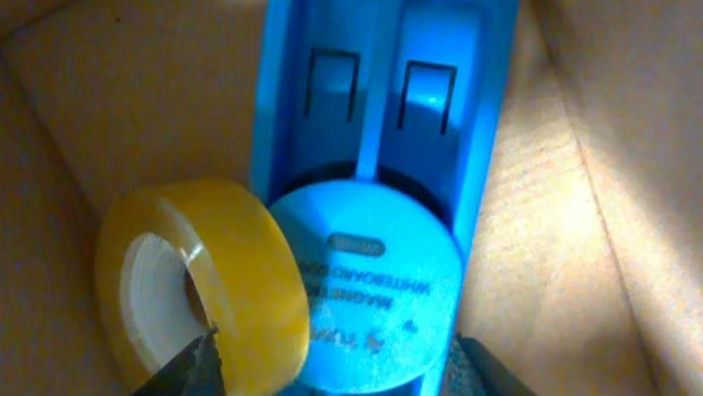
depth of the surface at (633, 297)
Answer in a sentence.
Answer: It's about 141 mm away.
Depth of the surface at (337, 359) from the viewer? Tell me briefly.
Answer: Around 117 mm.
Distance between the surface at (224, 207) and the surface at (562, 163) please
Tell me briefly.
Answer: Roughly 88 mm in a straight line.
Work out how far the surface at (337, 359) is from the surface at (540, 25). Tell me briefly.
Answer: Around 94 mm, point to point.
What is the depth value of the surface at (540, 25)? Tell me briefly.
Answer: About 122 mm.
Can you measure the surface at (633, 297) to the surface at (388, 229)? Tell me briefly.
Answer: Just about 80 mm.
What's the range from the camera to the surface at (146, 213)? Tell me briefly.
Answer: Close to 105 mm.
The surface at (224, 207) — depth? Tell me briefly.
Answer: Around 104 mm.
